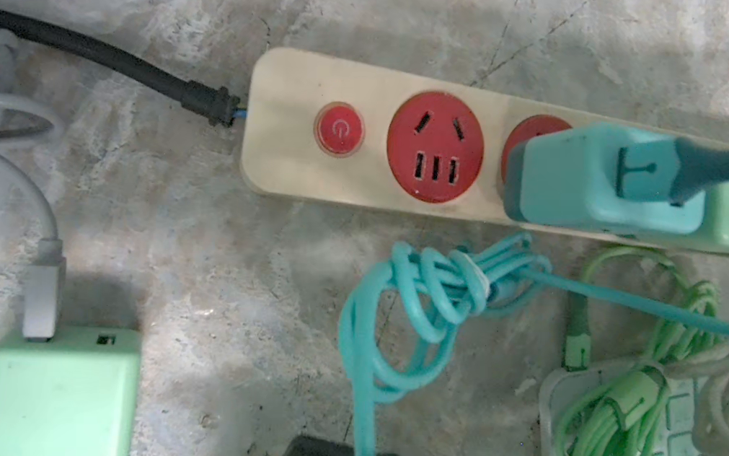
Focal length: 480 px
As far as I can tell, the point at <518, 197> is 0.17 metres from the camera.
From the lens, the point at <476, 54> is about 0.21 metres away.
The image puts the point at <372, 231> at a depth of 0.20 metres.
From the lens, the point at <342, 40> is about 0.19 metres away.
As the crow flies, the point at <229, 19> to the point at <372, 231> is 0.10 metres.
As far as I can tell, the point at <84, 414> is 0.15 metres from the camera.
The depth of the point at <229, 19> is 0.18 metres.
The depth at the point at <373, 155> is 0.17 metres.
